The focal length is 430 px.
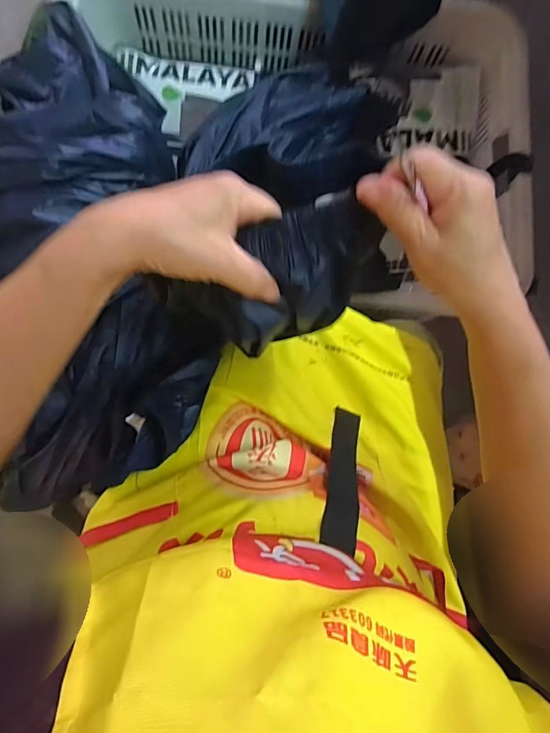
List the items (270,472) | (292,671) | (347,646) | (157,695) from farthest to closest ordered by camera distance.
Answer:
(270,472), (347,646), (292,671), (157,695)

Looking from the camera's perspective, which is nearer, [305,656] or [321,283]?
[305,656]

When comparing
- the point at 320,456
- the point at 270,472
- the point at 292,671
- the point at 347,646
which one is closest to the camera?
the point at 292,671

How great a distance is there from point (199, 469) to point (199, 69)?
79.3cm

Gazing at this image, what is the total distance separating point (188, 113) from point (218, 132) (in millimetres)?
300

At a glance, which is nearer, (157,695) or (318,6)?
(157,695)

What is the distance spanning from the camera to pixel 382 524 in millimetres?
414

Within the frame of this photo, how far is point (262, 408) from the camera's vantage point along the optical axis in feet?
1.603

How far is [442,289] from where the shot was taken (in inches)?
10.71

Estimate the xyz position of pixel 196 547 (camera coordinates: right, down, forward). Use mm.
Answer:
(-51, 119, 281)

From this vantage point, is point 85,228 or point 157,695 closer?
point 157,695

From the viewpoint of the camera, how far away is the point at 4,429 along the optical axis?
26.6 cm

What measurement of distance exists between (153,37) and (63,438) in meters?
0.792

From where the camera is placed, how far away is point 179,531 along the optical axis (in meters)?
0.365

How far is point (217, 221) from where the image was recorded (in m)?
0.257

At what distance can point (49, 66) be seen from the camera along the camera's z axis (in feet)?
1.984

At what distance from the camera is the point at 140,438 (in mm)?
452

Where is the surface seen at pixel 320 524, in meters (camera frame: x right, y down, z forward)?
(0.039, 0.137, 0.371)

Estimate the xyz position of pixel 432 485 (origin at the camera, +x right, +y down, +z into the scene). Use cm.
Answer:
(17.9, 13.6, 48.7)

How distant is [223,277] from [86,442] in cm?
37.4

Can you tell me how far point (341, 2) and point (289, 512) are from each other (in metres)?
0.833

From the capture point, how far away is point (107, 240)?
0.239 m

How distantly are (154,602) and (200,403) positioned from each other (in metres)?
0.263
